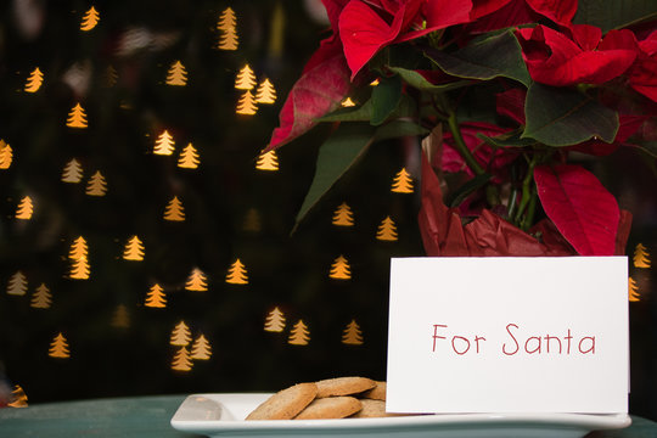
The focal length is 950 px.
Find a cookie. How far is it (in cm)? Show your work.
Pixel: (285, 403)
Endpoints: (246, 419), (316, 388)
Span in pixels = sqrt((316 - 246)^2 + (419 - 388)^2) = 77 px
True span ≈ 5.6 cm
Depth = focal length * true span / span in pixels = 950 * 5.6 / 77 = 69.1 cm
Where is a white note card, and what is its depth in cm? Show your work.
Pixel: (509, 335)
Endpoints: (389, 335), (628, 332)
Span in pixels = sqrt((628 - 389)^2 + (335 - 332)^2) = 239 px
True span ≈ 16.6 cm
Depth = focal length * true span / span in pixels = 950 * 16.6 / 239 = 66.0 cm
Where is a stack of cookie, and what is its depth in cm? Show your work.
Pixel: (326, 400)
Endpoints: (246, 417), (385, 394)
Span in pixels = sqrt((385 - 246)^2 + (417 - 394)^2) = 141 px
True span ≈ 10.3 cm
Depth = focal length * true span / span in pixels = 950 * 10.3 / 141 = 69.4 cm
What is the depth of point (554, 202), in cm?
66.9
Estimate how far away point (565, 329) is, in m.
0.664
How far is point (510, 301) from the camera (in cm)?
66.9
